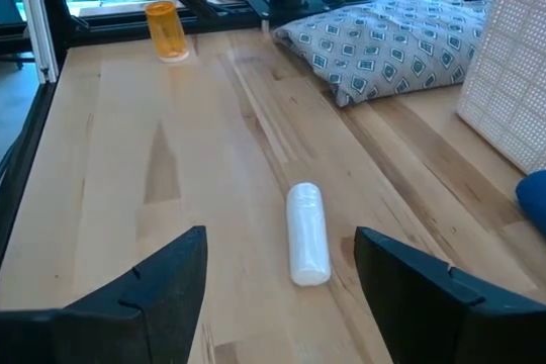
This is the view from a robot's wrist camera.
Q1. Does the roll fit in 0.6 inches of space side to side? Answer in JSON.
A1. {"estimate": false}

